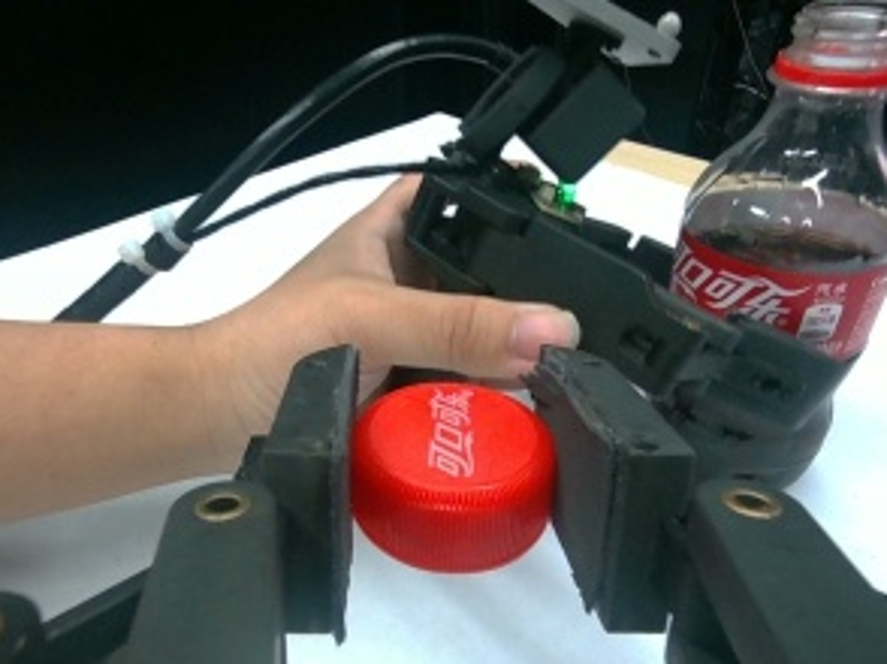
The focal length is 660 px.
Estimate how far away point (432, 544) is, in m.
0.084
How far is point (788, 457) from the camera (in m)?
0.217
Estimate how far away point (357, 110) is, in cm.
136.9
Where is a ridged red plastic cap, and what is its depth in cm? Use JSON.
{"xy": [451, 478], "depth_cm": 8.4}
